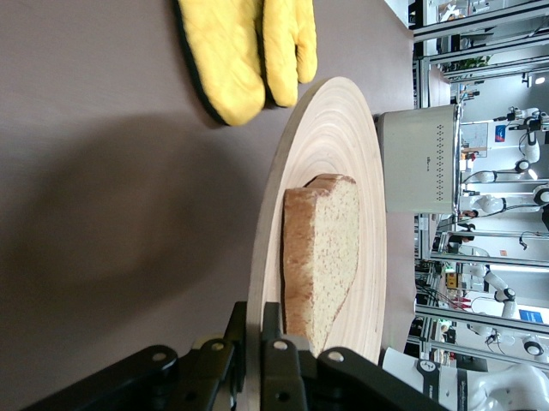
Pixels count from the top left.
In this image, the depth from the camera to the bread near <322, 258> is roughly 0.192 metres.
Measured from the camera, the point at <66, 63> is 0.186 metres away.
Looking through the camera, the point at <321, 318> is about 0.199 metres away.
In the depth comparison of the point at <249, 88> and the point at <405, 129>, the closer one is the point at <249, 88>.
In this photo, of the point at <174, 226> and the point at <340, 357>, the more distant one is the point at <174, 226>.
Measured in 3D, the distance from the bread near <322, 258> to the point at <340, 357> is 0.085 metres.
